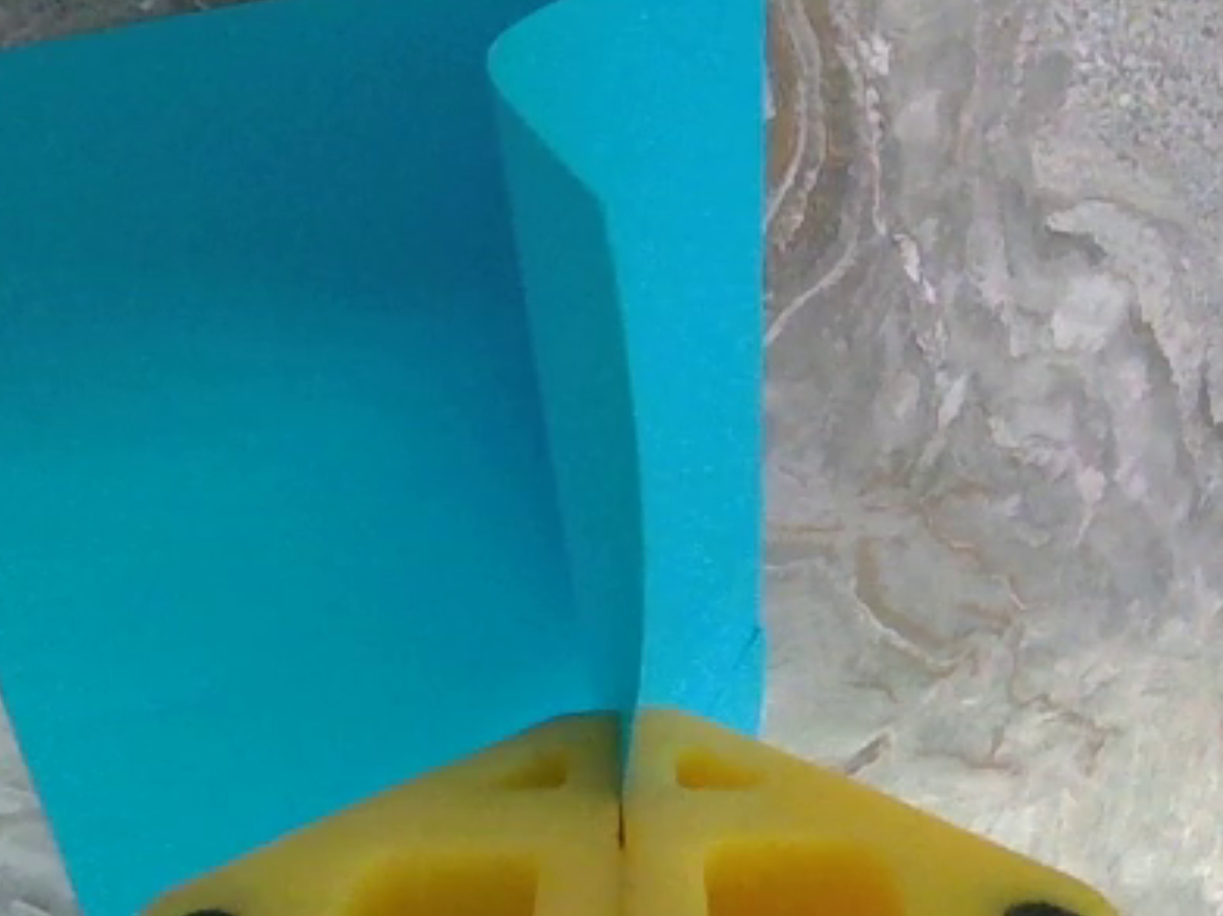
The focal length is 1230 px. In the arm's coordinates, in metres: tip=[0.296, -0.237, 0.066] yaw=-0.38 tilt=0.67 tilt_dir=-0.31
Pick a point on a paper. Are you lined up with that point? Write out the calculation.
Paper: at (311, 323)
Going straight down, the gripper lands at: (333, 520)
Error right in the picture ≈ 0.000 m
Error up in the picture ≈ 0.022 m
Picture right, in the arm's axes = (cos(yaw), sin(yaw)) = (cos(-0.38), sin(-0.38)) = (0.929, -0.371)
Picture up, in the arm's axes = (-sin(yaw), cos(yaw)) = (0.371, 0.929)
Move = error right × picture right + error up × picture up = 0.000 × (0.929, -0.371) + 0.022 × (0.371, 0.929) = (0.008, 0.020) m
New position = tip + move = (0.296, -0.237) + (0.008, 0.020) = (0.304, -0.217) m
Distance to move = √(0.008² + 0.020²) = 0.022 m
Lined up (within 0.02 m)? 0.022 ≥ 0.02, so no
